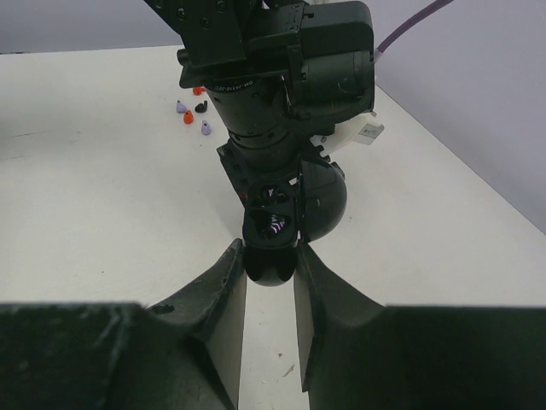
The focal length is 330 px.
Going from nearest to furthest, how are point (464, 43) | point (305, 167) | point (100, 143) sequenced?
1. point (305, 167)
2. point (100, 143)
3. point (464, 43)

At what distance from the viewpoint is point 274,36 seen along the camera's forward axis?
20.0cm

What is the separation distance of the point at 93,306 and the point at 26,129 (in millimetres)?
519

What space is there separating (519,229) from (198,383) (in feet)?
1.949

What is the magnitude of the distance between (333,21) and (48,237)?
344 millimetres

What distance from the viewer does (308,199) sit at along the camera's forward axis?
121mm

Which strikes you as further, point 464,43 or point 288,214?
point 464,43

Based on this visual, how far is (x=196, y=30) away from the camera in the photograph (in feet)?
0.621

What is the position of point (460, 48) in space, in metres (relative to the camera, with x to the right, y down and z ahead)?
(0.321, -0.275, 0.568)

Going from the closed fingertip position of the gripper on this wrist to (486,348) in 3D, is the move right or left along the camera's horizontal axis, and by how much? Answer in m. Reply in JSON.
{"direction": "right", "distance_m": 0.022}

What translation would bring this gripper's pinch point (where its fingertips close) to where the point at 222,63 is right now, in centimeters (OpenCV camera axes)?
(-3.2, -11.1, 6.5)

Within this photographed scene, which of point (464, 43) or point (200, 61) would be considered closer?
point (200, 61)

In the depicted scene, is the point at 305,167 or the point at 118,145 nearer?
the point at 305,167

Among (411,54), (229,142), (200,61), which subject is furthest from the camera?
(411,54)

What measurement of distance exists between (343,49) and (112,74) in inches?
18.89

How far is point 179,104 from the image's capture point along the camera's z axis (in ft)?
1.695

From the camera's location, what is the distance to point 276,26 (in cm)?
20.7

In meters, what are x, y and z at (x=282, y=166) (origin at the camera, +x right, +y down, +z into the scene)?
(0.008, -0.038, 0.305)

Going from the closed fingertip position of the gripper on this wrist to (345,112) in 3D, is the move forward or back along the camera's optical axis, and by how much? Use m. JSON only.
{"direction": "forward", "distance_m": 0.081}

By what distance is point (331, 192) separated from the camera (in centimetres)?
12.3

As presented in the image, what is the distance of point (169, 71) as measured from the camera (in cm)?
58.9

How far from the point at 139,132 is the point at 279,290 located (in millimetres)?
302

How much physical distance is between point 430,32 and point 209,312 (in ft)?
2.308

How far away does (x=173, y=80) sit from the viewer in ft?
1.877

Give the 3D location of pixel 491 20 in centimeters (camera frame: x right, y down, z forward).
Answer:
(34.2, -29.3, 51.8)

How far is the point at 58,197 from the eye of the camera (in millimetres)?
380

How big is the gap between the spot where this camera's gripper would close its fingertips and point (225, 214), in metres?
0.270
